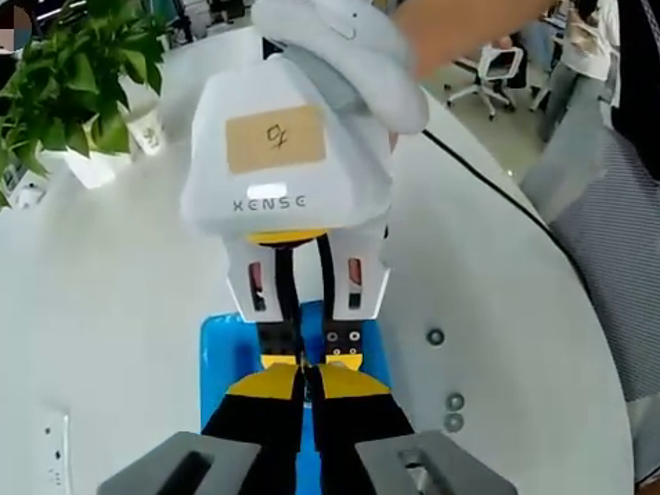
Does the spot at pixel (211, 26) lie beyond 280 inches of the camera? Write 1 for yes and 0 for no.
Answer:
0
Quick one: depth of the spot at pixel (454, 382)? Use inches.
Answer:
8.0 inches
Of the spot at pixel (480, 393) and the spot at pixel (270, 331), which lies nearer to the camera?
Answer:
the spot at pixel (270, 331)
Using depth, how far is the spot at pixel (211, 26) from the spot at pixel (270, 331)? Use inches.
Answer:
210.6 inches
How far does the spot at pixel (211, 116) lie from the point of view of this shot? Use inches.
Answer:
2.9 inches
Check whether the spot at pixel (238, 123) lies at a greater depth than the spot at pixel (396, 267). Write 1 for yes and 0 for no.
Answer:
0
